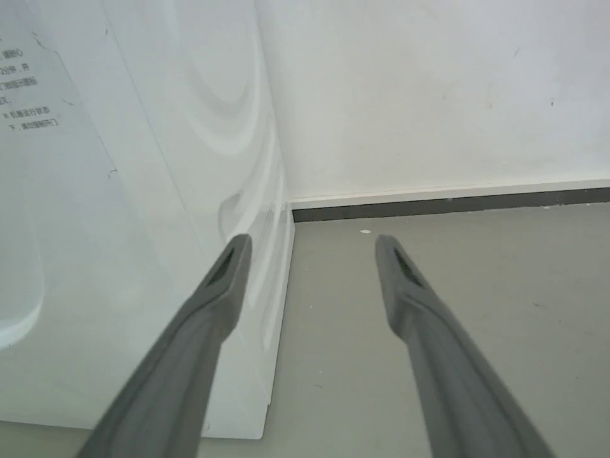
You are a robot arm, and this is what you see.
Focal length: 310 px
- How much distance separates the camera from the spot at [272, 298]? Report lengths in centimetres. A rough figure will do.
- about 52 cm
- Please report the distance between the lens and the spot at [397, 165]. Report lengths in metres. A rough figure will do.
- about 0.71 m
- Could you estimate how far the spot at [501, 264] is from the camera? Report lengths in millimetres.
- about 625 mm
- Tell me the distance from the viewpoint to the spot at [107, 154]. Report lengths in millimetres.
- about 170 mm
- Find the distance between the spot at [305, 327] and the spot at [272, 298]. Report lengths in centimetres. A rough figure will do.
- about 10 cm
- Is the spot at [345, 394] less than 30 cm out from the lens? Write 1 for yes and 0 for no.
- 0
